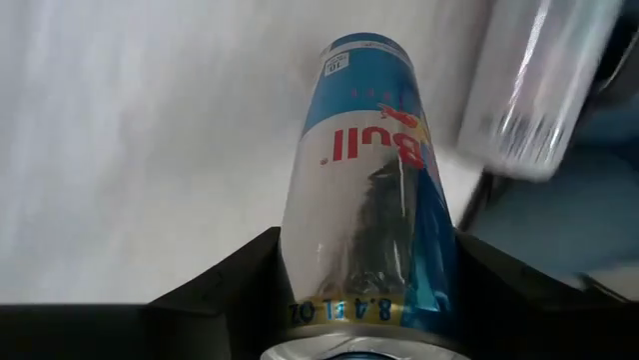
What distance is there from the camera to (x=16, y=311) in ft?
0.115

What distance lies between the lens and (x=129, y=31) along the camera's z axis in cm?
14.4

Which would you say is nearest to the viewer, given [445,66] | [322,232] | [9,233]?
[322,232]

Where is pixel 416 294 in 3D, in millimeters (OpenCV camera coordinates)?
(19, 22, 65)

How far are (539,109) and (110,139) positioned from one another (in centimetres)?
21.3

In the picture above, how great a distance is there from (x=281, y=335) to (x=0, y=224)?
0.161 metres

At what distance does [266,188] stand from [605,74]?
0.661 ft

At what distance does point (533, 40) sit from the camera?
0.528ft

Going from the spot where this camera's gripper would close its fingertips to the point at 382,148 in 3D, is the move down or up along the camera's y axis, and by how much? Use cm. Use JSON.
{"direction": "up", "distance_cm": 2.9}

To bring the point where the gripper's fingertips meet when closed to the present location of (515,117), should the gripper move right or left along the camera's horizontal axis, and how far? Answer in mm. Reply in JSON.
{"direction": "right", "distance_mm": 91}

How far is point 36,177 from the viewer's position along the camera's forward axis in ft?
0.483

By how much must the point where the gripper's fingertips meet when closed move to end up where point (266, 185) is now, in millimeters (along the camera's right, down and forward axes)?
(-42, -18, 76)

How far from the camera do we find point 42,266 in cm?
15.8

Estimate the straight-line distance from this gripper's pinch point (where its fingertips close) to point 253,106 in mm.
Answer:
98

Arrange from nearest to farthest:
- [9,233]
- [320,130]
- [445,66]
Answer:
1. [320,130]
2. [9,233]
3. [445,66]

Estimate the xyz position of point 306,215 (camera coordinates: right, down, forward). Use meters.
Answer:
(-0.004, 0.008, 0.082)

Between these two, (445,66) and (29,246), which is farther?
(445,66)

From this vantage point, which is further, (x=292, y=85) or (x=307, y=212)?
(x=292, y=85)

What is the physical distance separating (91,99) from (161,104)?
0.029m

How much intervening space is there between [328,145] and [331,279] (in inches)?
1.55

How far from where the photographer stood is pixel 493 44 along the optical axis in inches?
6.81

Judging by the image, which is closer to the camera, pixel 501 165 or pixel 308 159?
pixel 308 159

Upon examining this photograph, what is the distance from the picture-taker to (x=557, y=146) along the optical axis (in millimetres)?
167

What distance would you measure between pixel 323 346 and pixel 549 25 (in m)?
0.183

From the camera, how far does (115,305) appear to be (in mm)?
36

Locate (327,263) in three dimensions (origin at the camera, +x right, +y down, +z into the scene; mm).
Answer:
(1, 18, 71)

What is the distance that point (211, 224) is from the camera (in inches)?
7.12
